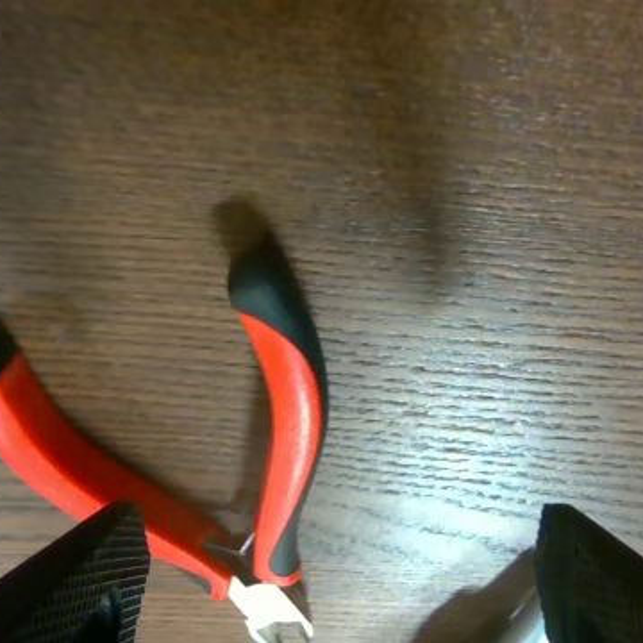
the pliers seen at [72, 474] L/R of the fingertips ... left
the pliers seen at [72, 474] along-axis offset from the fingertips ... 25 millimeters
